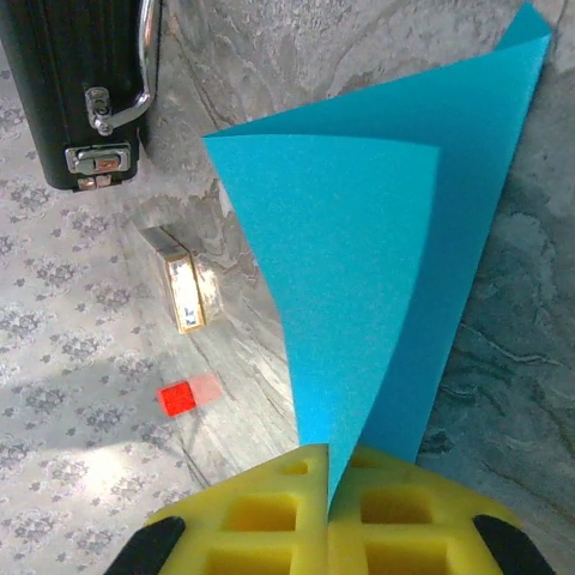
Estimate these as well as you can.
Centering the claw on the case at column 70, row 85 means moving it 0.14 m to the left and 0.06 m up.
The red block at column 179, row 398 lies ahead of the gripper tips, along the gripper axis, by 0.33 m.
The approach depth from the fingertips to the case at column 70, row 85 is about 0.21 m.
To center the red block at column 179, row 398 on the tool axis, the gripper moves 0.15 m to the left and 0.25 m down.
